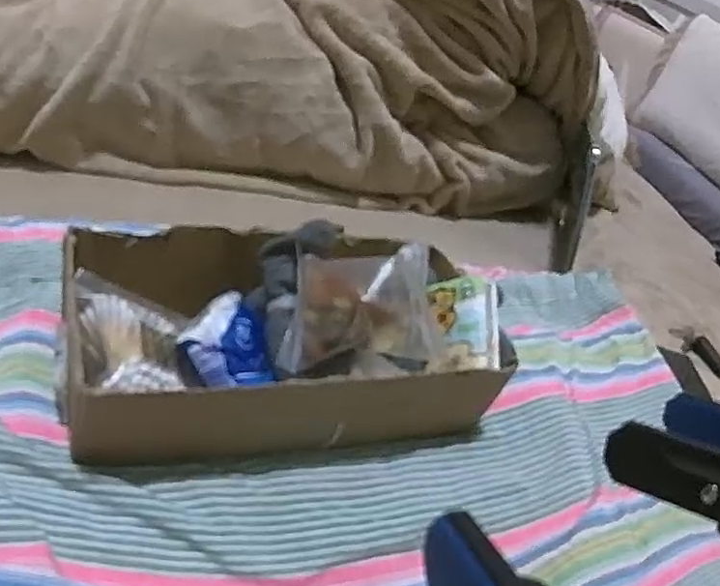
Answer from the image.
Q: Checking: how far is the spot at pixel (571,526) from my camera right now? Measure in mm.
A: 343 mm
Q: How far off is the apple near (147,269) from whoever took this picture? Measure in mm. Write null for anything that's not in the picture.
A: null
